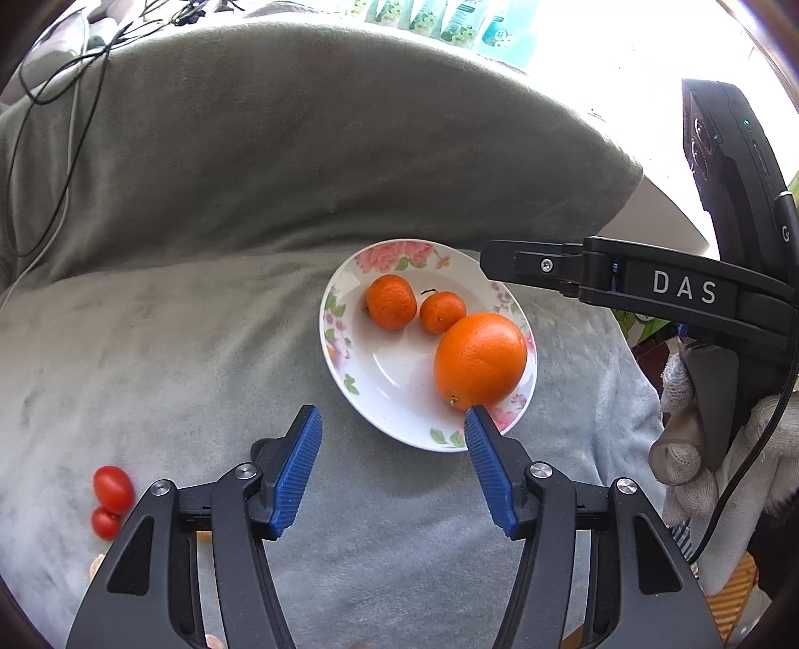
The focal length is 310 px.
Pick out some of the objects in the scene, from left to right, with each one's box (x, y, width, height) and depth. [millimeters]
- white floral plate: [320, 239, 217, 213], 220 mm
- large orange: [433, 313, 94, 97], 185 mm
- green white plastic packet: [612, 309, 58, 39], 580 mm

